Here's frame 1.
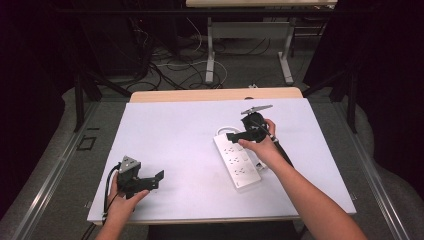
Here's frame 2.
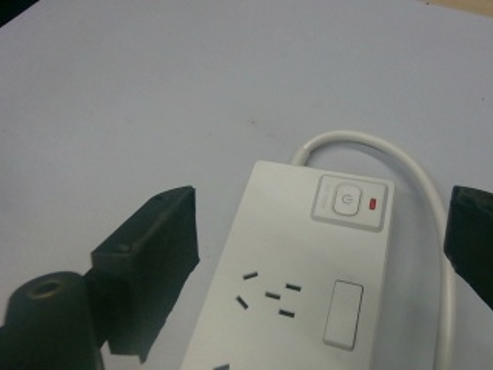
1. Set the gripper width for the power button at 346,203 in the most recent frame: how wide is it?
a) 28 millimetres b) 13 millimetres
b
